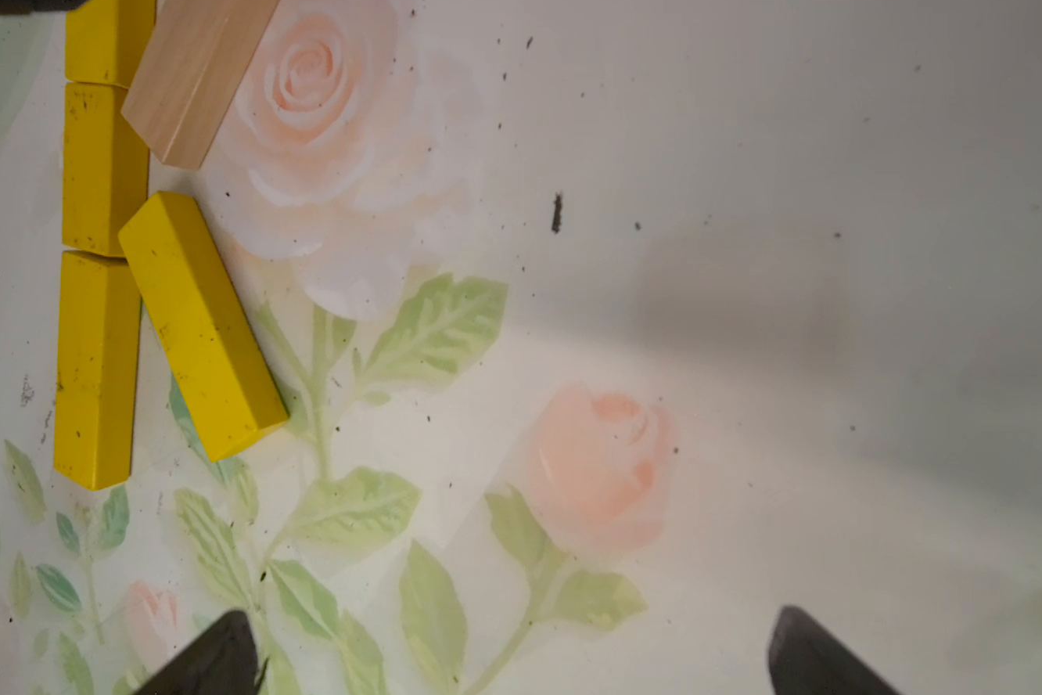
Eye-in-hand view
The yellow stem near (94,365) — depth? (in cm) 21.7 cm
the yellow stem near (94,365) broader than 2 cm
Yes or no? yes
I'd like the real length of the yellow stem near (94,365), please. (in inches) 3.7 in
